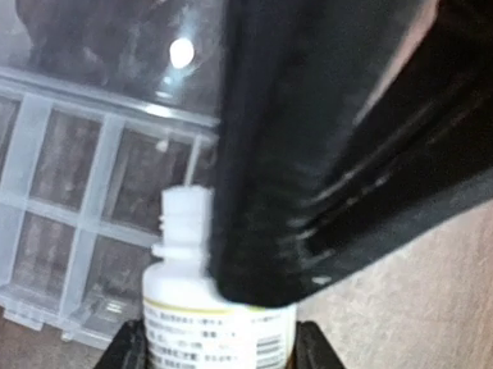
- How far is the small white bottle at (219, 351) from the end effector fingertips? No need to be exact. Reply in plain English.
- The straight-line distance between the gripper tips and the small white bottle at (219, 351) is 25mm.
